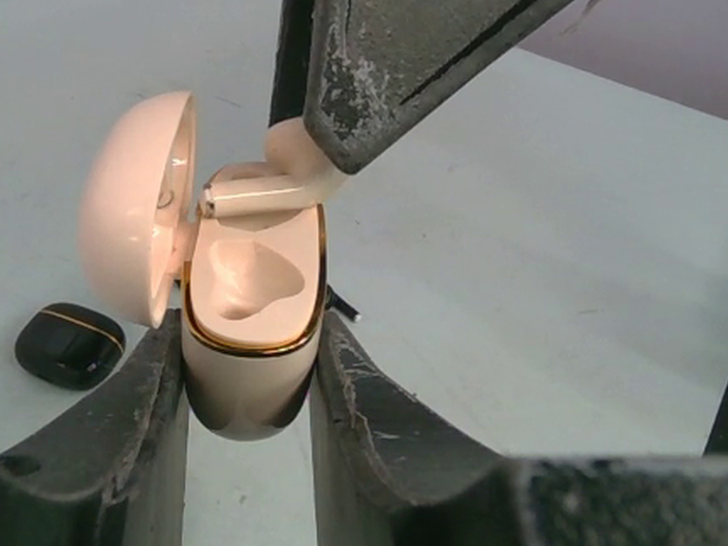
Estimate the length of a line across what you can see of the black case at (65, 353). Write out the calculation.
Real span ≈ 4.2 cm
Opposite edges: (51, 383), (88, 309)
Apparent span = sqrt((88 - 51)^2 + (383 - 309)^2) = 83 px
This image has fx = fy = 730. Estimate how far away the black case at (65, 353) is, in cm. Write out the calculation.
Distance = focal length * real span / apparent span = 730 * 4.2 / 83 = 36.9 cm
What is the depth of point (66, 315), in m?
0.382
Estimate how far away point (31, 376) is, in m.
0.379
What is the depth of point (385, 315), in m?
0.420
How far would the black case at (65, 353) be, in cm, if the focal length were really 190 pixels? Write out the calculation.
Distance = focal length * real span / apparent span = 190 * 4.2 / 83 = 9.6 cm
